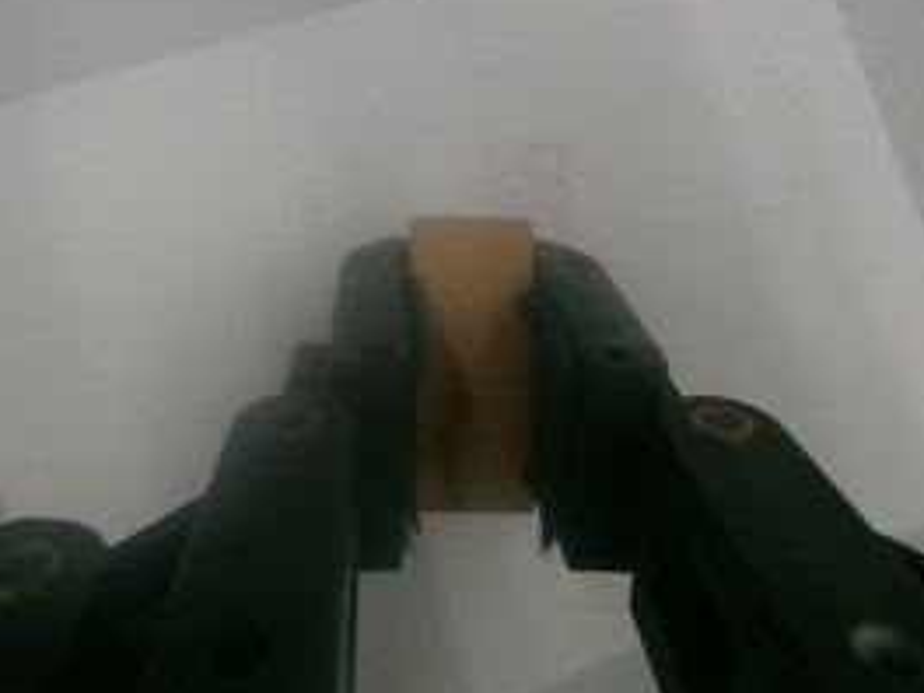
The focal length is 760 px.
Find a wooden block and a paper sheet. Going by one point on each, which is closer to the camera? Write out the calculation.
Wooden block: pixel (470, 253), depth ≈ 9.1 cm
Paper sheet: pixel (607, 85), depth ≈ 12.2 cm
Comparison: 9.1 < 12.2
Closer to the camera: wooden block
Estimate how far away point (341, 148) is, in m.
0.116
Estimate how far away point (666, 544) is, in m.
0.071
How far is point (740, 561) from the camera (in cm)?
5.6
